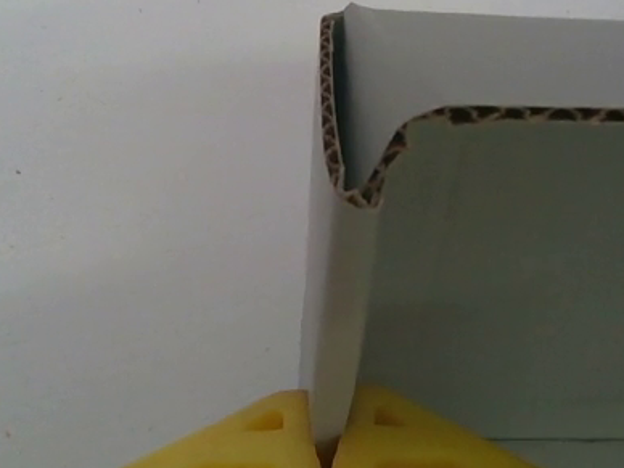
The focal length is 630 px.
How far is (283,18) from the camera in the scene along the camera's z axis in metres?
0.211

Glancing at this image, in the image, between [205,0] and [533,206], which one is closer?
[533,206]

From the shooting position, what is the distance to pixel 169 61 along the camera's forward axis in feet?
0.630

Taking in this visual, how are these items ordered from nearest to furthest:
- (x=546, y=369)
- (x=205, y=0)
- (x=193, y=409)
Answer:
(x=546, y=369)
(x=193, y=409)
(x=205, y=0)

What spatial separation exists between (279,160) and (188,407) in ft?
0.242

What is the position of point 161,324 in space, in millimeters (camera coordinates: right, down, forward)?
(-37, 22, 154)

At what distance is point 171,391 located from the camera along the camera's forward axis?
14.7 centimetres

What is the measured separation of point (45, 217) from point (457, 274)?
109mm

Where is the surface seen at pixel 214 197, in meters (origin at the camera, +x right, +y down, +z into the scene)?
(-0.027, -0.010, 0.173)

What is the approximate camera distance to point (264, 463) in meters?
0.072

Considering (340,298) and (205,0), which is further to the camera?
(205,0)

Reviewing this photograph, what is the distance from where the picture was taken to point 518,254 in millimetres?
102

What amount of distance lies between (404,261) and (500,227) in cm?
1.6

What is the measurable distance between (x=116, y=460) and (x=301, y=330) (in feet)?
0.170

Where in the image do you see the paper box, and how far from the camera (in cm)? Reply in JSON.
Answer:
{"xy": [594, 291], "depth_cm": 10.9}

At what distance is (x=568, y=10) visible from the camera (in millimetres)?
243

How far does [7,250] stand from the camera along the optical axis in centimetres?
15.5

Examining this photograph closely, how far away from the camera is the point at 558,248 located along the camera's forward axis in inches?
3.99
